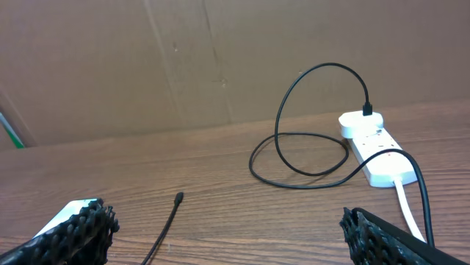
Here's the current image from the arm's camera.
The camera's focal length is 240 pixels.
[INFO] finger-to-strip at (379, 171) gap: 32 cm
